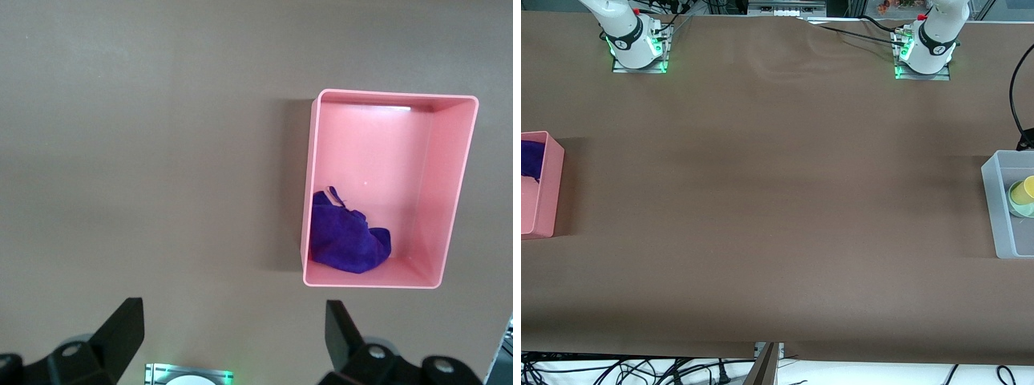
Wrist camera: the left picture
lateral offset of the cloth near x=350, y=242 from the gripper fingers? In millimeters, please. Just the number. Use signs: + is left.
-180

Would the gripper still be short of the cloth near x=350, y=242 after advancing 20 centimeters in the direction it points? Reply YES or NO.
YES

